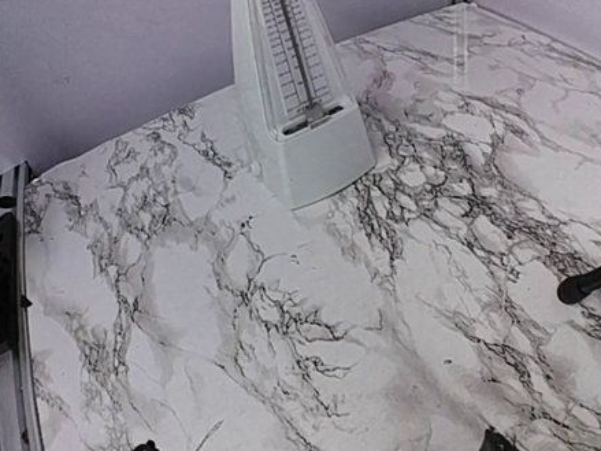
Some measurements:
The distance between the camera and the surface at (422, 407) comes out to twenty-six centimetres.
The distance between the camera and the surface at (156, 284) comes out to thirty-eight centimetres.
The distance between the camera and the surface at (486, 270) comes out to thirty-two centimetres.
